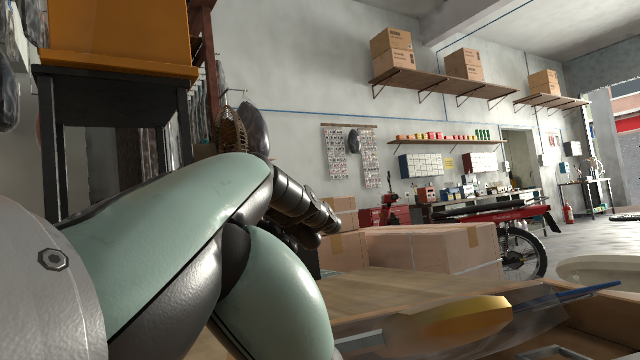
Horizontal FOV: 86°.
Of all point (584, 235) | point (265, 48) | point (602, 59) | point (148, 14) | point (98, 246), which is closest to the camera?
point (98, 246)

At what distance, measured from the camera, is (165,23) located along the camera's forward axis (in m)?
1.03

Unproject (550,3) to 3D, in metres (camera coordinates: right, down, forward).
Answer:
(3.994, -3.058, 5.971)

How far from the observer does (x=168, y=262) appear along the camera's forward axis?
0.07 metres

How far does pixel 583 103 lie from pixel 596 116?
8.237 ft

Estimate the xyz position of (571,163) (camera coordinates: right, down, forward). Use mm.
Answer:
(6245, -410, 8558)

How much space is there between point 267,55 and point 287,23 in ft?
1.94

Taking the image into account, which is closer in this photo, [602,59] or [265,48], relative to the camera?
[265,48]

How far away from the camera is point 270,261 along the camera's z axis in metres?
0.09

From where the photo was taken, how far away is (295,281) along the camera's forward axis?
0.09 metres

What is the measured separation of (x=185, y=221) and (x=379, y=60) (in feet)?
17.00

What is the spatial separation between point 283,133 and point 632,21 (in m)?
7.95

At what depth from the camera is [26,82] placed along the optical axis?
9.230 feet

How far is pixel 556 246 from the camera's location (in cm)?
505.0

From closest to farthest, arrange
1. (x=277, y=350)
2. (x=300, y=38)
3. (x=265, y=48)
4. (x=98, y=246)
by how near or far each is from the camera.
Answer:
1. (x=98, y=246)
2. (x=277, y=350)
3. (x=265, y=48)
4. (x=300, y=38)

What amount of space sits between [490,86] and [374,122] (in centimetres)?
242.6

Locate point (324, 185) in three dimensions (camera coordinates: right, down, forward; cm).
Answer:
(5.7, 7.0, 440.2)

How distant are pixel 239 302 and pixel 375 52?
5268 millimetres

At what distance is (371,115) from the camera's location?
503.1cm

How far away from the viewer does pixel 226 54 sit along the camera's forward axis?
154.29 inches

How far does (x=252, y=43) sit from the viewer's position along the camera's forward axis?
162.29 inches

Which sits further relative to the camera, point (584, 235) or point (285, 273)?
point (584, 235)

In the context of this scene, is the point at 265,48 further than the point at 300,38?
No
